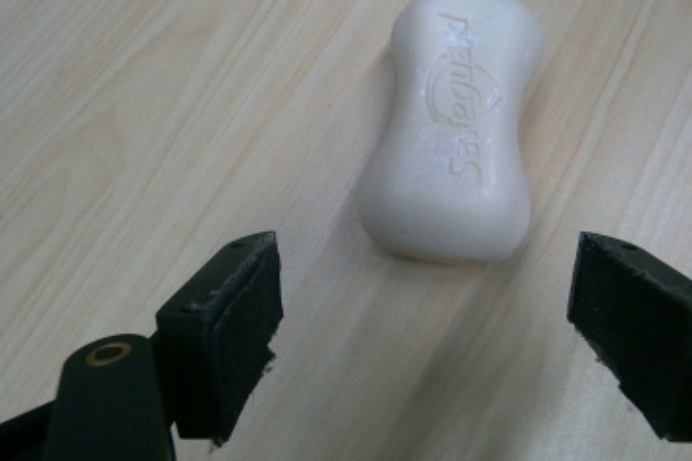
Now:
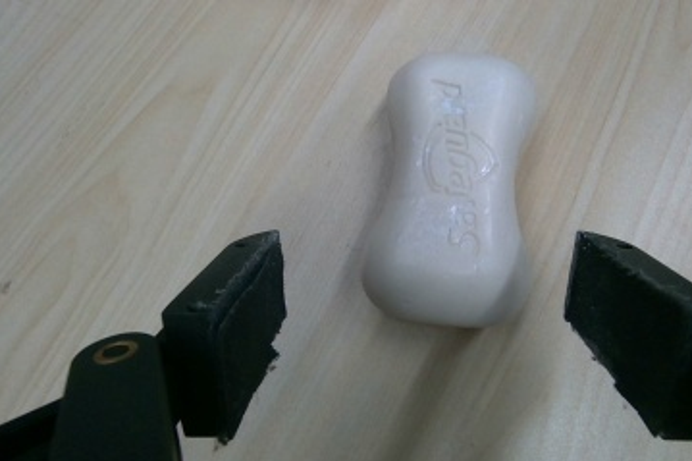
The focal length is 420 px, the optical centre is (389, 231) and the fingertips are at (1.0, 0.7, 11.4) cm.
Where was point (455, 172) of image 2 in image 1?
[459, 104]
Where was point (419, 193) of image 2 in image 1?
[421, 123]
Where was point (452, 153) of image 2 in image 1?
[456, 85]
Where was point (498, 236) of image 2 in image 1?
[500, 166]
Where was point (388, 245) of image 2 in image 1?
[387, 174]
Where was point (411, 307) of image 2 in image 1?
[409, 238]
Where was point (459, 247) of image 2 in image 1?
[461, 176]
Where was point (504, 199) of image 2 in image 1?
[507, 132]
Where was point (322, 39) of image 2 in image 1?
out of view
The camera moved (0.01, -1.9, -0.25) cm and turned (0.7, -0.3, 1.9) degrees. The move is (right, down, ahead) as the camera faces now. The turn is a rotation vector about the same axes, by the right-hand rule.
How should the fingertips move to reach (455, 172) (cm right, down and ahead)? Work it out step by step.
Match in image 1: (459, 104)
Lens distortion: small
With the camera's turn undone = (459, 104) rotated by (-0.7, 0.3, -1.9) degrees = (457, 107)
Disparity in y = 107 - 172 = -65 px
Pixels from centre = 107 - 231 = -124 px
Depth = (focal length * move down - pixels from centre * move ahead) / disparity = (420 * (-1.9) - (-124) * (-0.25)) / (-65) = (-798 - 31) / (-65) = -829 / (-65) = 12.8 cm
Right of the camera = (x - centre x) * depth / focal length = (455 - 389) * 12.8 / 420 = 2.0 cm
Down from the camera = (y - centre y) * depth / focal length = (172 - 231) * 12.8 / 420 = -1.8 cm
Offset = (right, down, depth) - fingertips = (2.0, -1.8, 12.8) - (1.0, 0.7, 11.4) = (1.0, -2.5, 1.4) cm
Is that point where the fingertips would close? no
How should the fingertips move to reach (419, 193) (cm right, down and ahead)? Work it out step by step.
Match in image 1: (421, 123)
Lens distortion: small
With the camera's turn undone = (421, 123) rotated by (-0.7, 0.3, -1.9) degrees = (420, 127)
Disparity in y = 127 - 193 = -66 px
Pixels from centre = 127 - 231 = -104 px
Depth = (focal length * move down - pixels from centre * move ahead) / disparity = (420 * (-1.9) - (-104) * (-0.25)) / (-66) = (-798 - 26) / (-66) = -824 / (-66) = 12.5 cm
Right of the camera = (x - centre x) * depth / focal length = (419 - 389) * 12.5 / 420 = 0.9 cm
Down from the camera = (y - centre y) * depth / focal length = (193 - 231) * 12.5 / 420 = -1.1 cm
Offset = (right, down, depth) - fingertips = (0.9, -1.1, 12.5) - (1.0, 0.7, 11.4) = (-0.1, -1.8, 1.1) cm
Is that point where the fingertips would close? no
